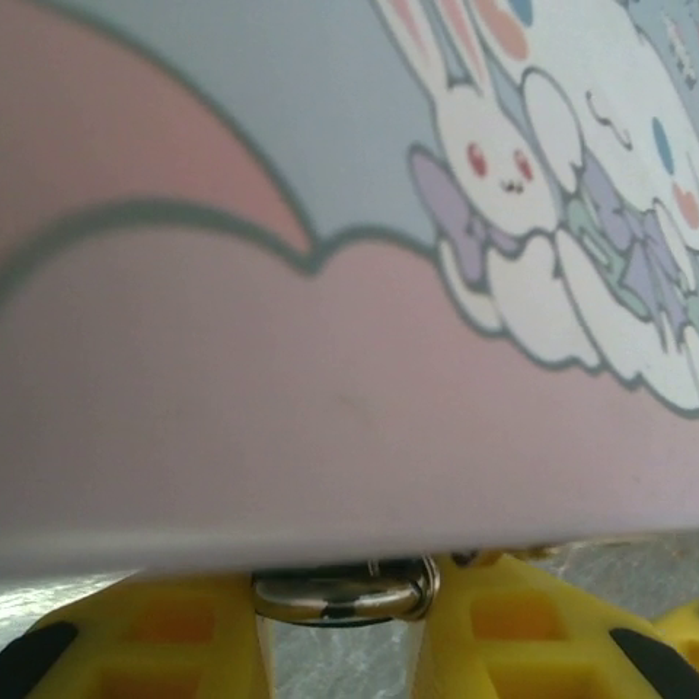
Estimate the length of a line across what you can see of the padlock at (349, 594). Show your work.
Actual span ≈ 2.3 cm
Edges: (254, 603), (440, 587)
Span in the image = √((440 - 254)² + (603 - 587)²) = 187 px
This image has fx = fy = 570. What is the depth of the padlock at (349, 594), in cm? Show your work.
Depth = focal length × actual span / span in the image = 570 × 2.3 / 187 = 7.0 cm
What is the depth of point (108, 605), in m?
0.068
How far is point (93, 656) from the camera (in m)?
0.058
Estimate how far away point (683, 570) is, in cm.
39.7
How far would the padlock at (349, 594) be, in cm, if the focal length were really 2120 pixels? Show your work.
Depth = focal length × actual span / span in the image = 2120 × 2.3 / 187 = 26.1 cm
